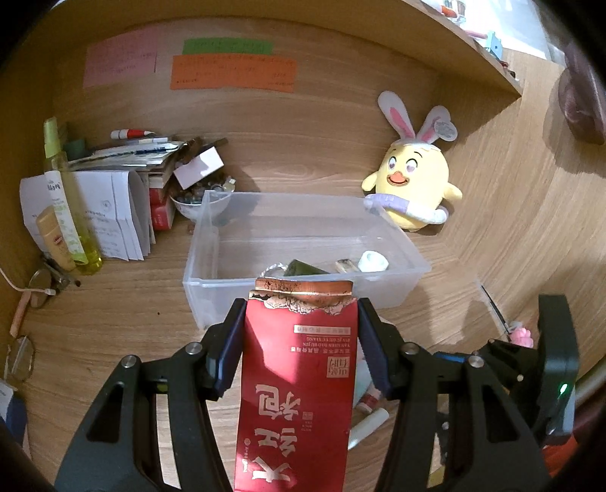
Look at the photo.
* **pixel x=459, y=105 camera distance (inches):** 13.0
* **pixel x=204, y=385 z distance from camera (inches):** 2.5
* **pixel x=337, y=375 distance from lens (inches):** 3.6
* **pixel x=352, y=374 camera range (inches):** 3.6
* **pixel x=434, y=84 vs pixel x=389, y=352 farther:** pixel x=434, y=84
* **pixel x=345, y=108 to pixel x=389, y=352 straight line (inches):** 16.9
